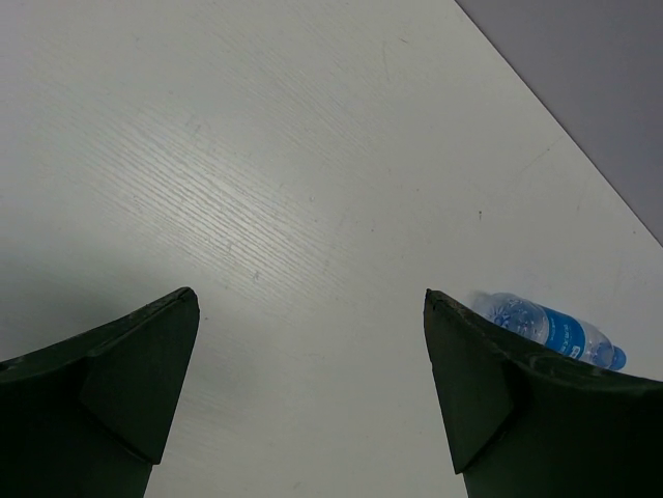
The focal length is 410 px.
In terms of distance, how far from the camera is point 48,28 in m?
0.27

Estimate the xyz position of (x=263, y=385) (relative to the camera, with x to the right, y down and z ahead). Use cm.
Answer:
(-5.1, 11.2, 34.3)

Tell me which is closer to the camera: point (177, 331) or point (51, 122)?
point (177, 331)

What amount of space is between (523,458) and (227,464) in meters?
0.31

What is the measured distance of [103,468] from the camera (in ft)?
0.28

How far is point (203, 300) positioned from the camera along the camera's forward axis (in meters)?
0.32

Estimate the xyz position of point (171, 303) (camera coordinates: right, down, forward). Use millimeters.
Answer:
(-47, 15, 124)

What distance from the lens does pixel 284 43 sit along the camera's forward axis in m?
0.34

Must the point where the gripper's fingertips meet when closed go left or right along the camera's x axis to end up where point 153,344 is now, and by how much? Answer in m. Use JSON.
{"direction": "left", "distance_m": 0.041}

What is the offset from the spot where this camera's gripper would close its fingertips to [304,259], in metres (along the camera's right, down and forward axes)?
(-0.012, -0.011, 0.207)

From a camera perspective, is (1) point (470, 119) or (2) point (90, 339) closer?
(2) point (90, 339)

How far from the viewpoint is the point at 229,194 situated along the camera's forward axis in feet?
1.07

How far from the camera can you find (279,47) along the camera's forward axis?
13.46 inches

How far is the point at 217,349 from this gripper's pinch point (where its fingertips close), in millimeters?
202

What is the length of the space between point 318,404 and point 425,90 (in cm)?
32.1

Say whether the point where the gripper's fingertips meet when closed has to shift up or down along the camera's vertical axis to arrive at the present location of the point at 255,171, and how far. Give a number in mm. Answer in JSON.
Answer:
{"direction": "up", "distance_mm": 84}

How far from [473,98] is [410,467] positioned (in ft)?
1.29

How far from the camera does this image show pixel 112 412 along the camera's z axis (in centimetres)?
9.0

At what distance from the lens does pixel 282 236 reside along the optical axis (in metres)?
0.35

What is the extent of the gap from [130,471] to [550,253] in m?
0.52

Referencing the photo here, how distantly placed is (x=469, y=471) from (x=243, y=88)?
1.027 ft

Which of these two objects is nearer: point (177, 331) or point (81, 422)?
point (81, 422)

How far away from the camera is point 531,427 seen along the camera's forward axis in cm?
7.2

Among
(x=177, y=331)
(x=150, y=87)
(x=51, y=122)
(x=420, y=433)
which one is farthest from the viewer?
(x=420, y=433)

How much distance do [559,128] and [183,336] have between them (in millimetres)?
530

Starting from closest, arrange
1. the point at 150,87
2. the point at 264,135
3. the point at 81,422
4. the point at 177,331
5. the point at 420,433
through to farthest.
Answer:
the point at 81,422 < the point at 177,331 < the point at 150,87 < the point at 264,135 < the point at 420,433

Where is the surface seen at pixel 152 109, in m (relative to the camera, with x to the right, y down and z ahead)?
(-0.127, -0.107, 0.301)
